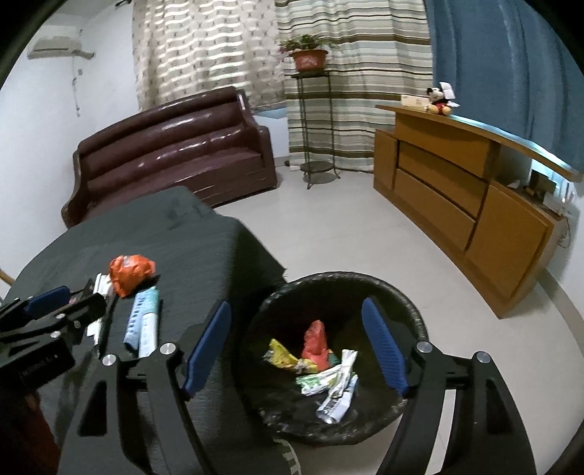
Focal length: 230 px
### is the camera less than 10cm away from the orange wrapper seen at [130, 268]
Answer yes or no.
No.

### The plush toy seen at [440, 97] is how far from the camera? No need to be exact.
Around 83cm.

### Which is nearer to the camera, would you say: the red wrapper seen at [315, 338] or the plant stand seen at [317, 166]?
The red wrapper.

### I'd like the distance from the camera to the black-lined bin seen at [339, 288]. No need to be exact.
Around 34cm.

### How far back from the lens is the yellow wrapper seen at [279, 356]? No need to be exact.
Around 30cm.

